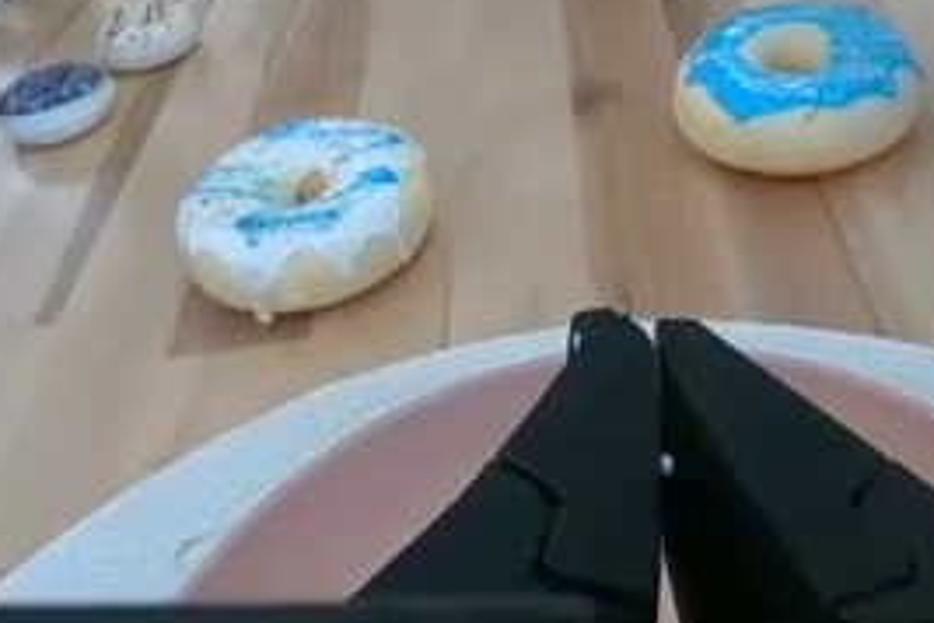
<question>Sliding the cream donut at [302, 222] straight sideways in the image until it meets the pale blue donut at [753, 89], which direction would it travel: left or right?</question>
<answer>Right.</answer>
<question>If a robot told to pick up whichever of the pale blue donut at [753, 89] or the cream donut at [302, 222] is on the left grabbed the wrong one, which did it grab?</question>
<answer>The pale blue donut.</answer>
